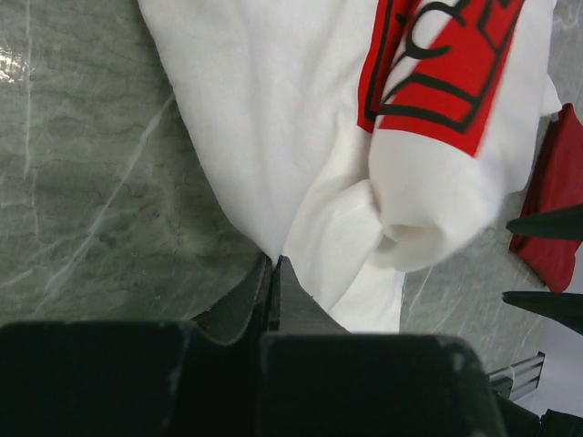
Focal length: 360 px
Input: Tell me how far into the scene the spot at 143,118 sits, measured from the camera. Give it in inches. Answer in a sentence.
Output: Its depth is about 6.4 inches.
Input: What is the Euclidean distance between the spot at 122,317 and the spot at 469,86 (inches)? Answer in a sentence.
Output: That's roughly 8.9 inches.
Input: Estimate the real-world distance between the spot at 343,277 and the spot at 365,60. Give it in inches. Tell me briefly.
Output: About 5.6 inches apart.
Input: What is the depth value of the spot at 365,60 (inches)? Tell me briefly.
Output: Roughly 9.2 inches from the viewpoint.
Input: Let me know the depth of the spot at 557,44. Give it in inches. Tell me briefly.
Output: Roughly 18.0 inches from the viewpoint.
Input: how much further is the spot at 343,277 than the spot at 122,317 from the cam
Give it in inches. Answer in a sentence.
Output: The spot at 343,277 sits 1.5 inches further back.
